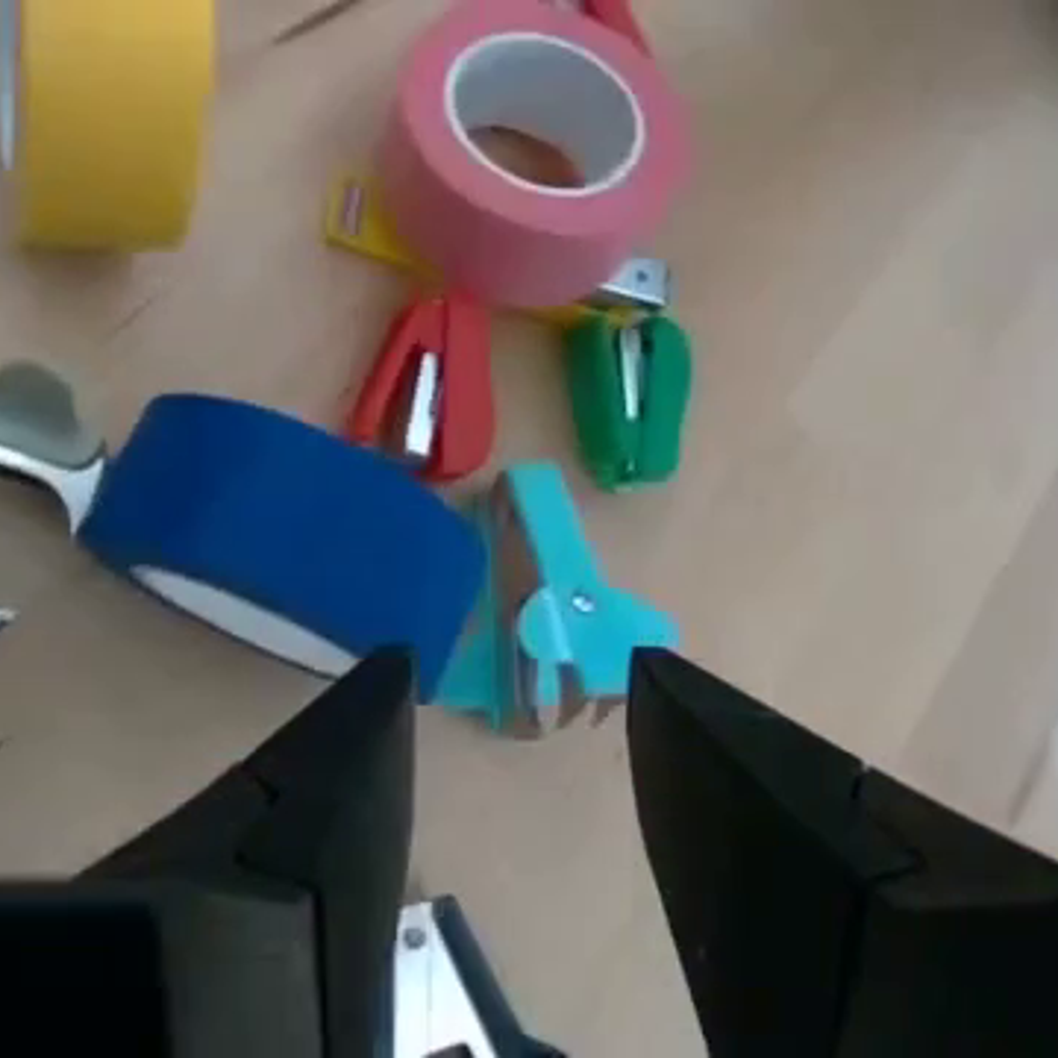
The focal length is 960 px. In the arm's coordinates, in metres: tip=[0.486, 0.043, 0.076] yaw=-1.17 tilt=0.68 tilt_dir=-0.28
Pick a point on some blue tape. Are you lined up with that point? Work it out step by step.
Blue tape: at (292, 545)
Spot straight below the gripper: (289, 686)
Offset right in the picture: about -0.019 m
Offset up in the picture: about 0.020 m
Picture right, in the arm's axes = (cos(yaw), sin(yaw)) = (cos(-1.17), sin(-1.17)) = (0.390, -0.921)
Picture up, in the arm's axes = (-sin(yaw), cos(yaw)) = (0.921, 0.390)
Move = offset right * picture right + offset up * picture up = -0.019 * (0.390, -0.921) + 0.020 * (0.921, 0.390) = (0.011, 0.025) m
Goal = tip + move = (0.486, 0.043) + (0.011, 0.025) = (0.497, 0.068) m
Length of the move = sqrt(0.011^2 + 0.025^2) = 0.027 m
Lined up (within 0.02 m)? 0.027 >= 0.02, so no
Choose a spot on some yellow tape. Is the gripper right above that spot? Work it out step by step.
Yellow tape: at (113, 116)
Spot straight below the gripper: (289, 686)
Offset right in the picture: about -0.044 m
Offset up in the picture: about 0.080 m
Picture right, in the arm's axes = (cos(yaw), sin(yaw)) = (cos(-1.17), sin(-1.17)) = (0.390, -0.921)
Picture up, in the arm's axes = (-sin(yaw), cos(yaw)) = (0.921, 0.390)
Move = offset right * picture right + offset up * picture up = -0.044 * (0.390, -0.921) + 0.080 * (0.921, 0.390) = (0.057, 0.072) m
Goal = tip + move = (0.486, 0.043) + (0.057, 0.072) = (0.543, 0.115) m
Length of the move = sqrt(0.057^2 + 0.072^2) = 0.092 m
Lined up (within 0.02 m)? 0.092 >= 0.02, so no
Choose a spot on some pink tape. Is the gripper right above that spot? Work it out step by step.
Pink tape: at (530, 136)
Spot straight below the gripper: (289, 686)
Offset right in the picture: about 0.054 m
Offset up in the picture: about 0.128 m
Picture right, in the arm's axes = (cos(yaw), sin(yaw)) = (cos(-1.17), sin(-1.17)) = (0.390, -0.921)
Picture up, in the arm's axes = (-sin(yaw), cos(yaw)) = (0.921, 0.390)
Move = offset right * picture right + offset up * picture up = 0.054 * (0.390, -0.921) + 0.128 * (0.921, 0.390) = (0.139, 0.000) m
Goal = tip + move = (0.486, 0.043) + (0.139, 0.000) = (0.625, 0.043) m
Length of the move = sqrt(0.139^2 + 0.000^2) = 0.139 m
Lined up (within 0.02 m)? 0.139 >= 0.02, so no
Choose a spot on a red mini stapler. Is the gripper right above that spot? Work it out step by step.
Red mini stapler: at (430, 386)
Spot straight below the gripper: (289, 686)
Offset right in the picture: about 0.024 m
Offset up in the picture: about 0.060 m
Picture right, in the arm's axes = (cos(yaw), sin(yaw)) = (cos(-1.17), sin(-1.17)) = (0.390, -0.921)
Picture up, in the arm's axes = (-sin(yaw), cos(yaw)) = (0.921, 0.390)
Move = offset right * picture right + offset up * picture up = 0.024 * (0.390, -0.921) + 0.060 * (0.921, 0.390) = (0.065, 0.001) m
Goal = tip + move = (0.486, 0.043) + (0.065, 0.001) = (0.551, 0.044) m
Length of the move = sqrt(0.065^2 + 0.001^2) = 0.065 m
Lined up (within 0.02 m)? 0.065 >= 0.02, so no
